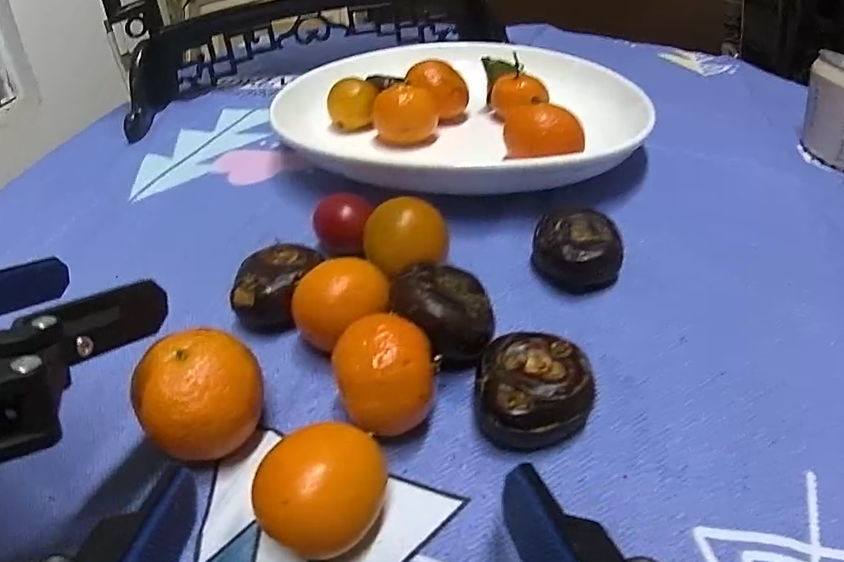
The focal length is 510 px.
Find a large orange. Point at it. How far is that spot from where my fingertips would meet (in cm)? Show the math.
Where the fingertips would meet: pixel (352, 474), depth ≈ 12.9 cm
Large orange: pixel (196, 393), depth ≈ 14.8 cm
Forward = object depth - fingertip depth = 14.8 - 12.9 = 1.9 cm
Right of the fingertips ≈ -4.7 cm
Down from the fingertips ≈ -1.9 cm
Distance = √(forward² + right² + down²) = √(1.9² + (-4.7)² + (-1.9)²) = 5.4 cm
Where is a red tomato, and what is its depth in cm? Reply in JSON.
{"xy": [339, 218], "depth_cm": 22.5}
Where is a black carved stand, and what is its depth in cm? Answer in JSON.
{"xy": [299, 11], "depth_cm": 43.2}
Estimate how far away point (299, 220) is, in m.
0.269
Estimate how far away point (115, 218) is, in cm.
31.6
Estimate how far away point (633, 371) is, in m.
0.165
